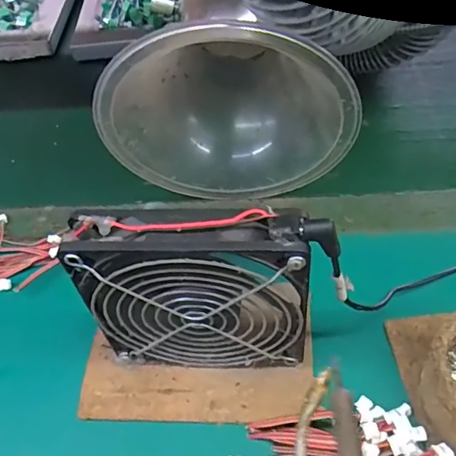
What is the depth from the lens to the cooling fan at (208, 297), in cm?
27.0
